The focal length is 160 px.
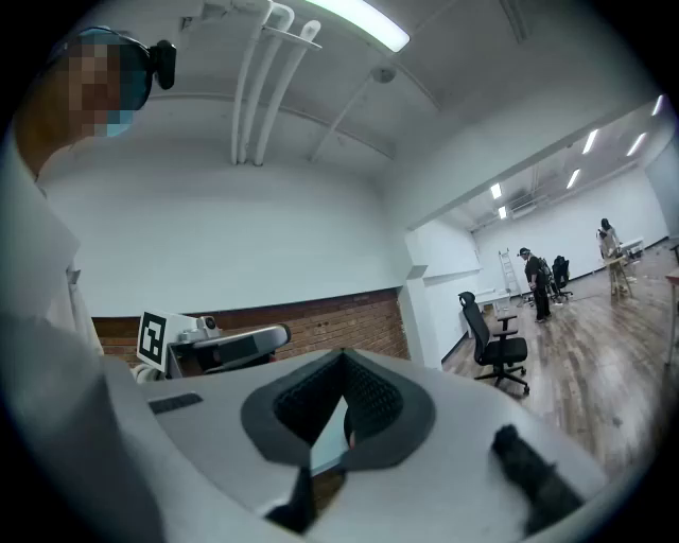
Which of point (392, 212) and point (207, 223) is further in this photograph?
point (392, 212)

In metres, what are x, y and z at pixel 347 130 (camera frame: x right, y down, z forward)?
(0.072, -1.652, 1.541)

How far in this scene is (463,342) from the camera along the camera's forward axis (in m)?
2.847

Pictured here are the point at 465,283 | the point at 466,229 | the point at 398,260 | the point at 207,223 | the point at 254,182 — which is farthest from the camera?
the point at 466,229

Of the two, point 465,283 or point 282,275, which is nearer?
point 282,275

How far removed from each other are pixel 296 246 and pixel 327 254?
0.304 metres

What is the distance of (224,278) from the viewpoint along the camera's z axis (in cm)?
100.3

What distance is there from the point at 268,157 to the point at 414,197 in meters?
1.828

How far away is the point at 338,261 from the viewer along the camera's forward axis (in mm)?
1569

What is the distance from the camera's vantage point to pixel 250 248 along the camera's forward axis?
116.4 cm

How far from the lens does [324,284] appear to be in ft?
4.627

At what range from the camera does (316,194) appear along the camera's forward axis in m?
1.679

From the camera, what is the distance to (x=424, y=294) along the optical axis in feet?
6.892

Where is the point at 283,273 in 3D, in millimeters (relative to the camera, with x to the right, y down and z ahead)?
(-463, 18, 1250)

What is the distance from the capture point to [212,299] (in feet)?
3.038

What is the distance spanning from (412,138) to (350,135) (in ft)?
2.891

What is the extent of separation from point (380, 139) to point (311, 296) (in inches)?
88.17

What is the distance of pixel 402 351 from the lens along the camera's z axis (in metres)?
1.871

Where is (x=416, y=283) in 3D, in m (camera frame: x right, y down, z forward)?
(1.028, 0.177, 2.079)

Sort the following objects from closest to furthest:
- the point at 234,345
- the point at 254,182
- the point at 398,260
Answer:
the point at 234,345
the point at 254,182
the point at 398,260

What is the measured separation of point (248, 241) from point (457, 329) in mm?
3963

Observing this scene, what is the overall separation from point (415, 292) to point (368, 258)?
81.8 cm

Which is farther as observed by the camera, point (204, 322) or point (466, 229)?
point (466, 229)
